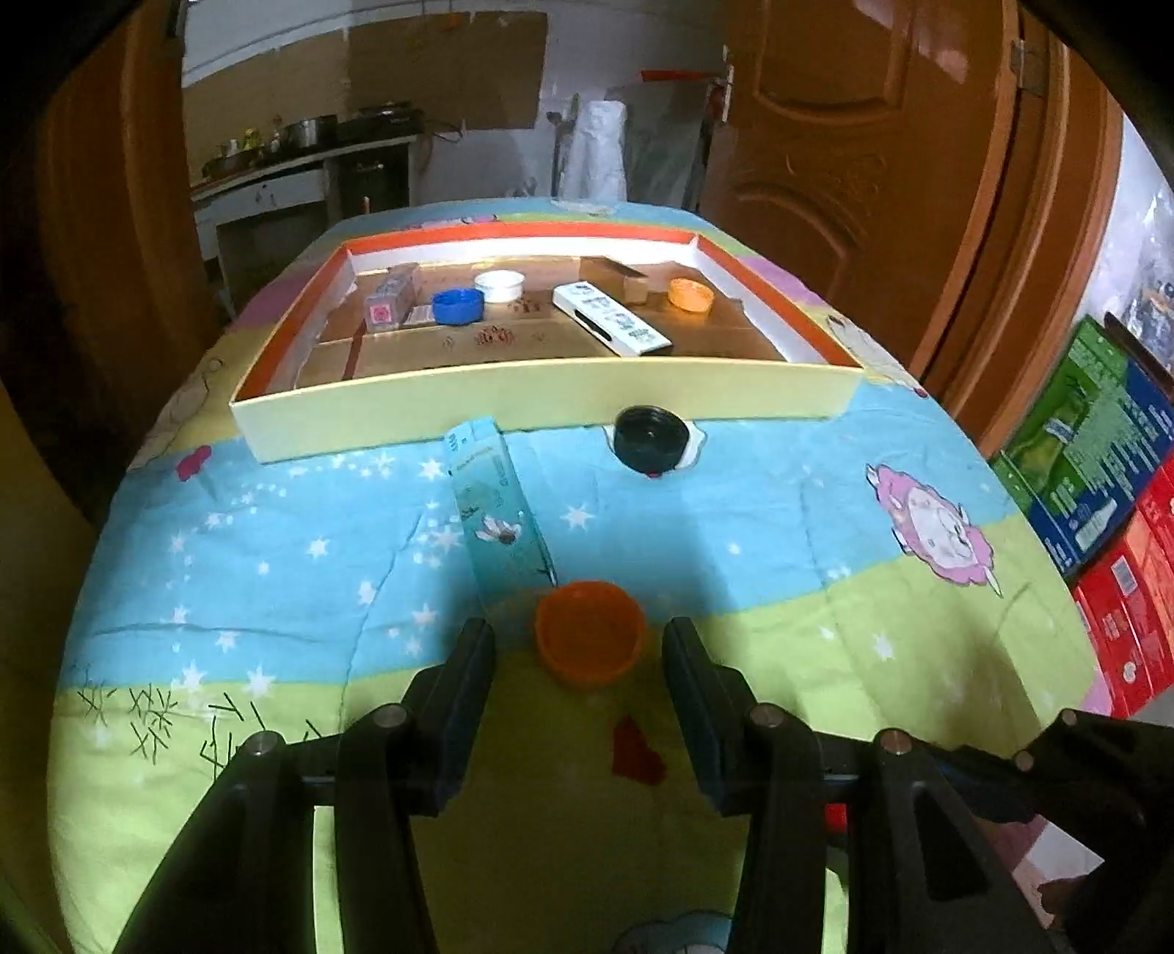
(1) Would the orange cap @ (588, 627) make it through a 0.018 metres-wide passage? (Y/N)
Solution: N
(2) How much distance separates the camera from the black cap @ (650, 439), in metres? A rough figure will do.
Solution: Close to 0.17 metres.
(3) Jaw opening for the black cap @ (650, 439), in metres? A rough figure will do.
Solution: It measures about 0.03 metres.
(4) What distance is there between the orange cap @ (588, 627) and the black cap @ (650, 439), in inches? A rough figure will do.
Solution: That's roughly 3 inches.
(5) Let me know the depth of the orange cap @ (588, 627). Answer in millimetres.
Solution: The camera is 121 millimetres from the orange cap @ (588, 627).
